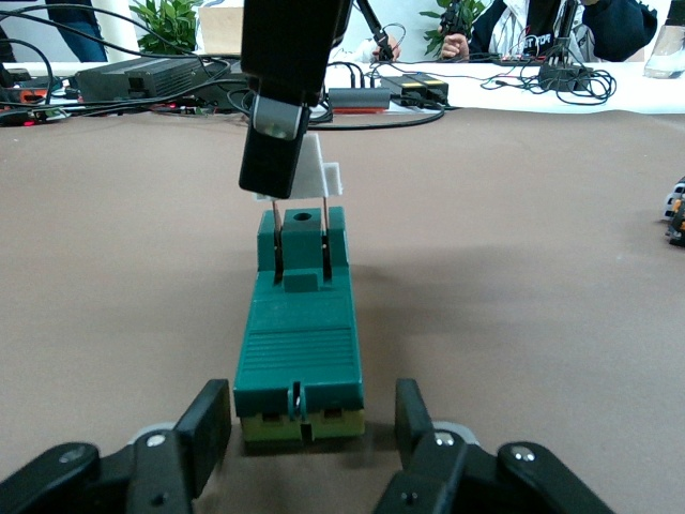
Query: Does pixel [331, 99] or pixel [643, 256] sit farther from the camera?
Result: pixel [331, 99]
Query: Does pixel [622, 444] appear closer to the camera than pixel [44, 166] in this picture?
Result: Yes.
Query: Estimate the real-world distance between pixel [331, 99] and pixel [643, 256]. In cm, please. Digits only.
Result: 49.2
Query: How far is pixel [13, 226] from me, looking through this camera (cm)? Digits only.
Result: 30.3
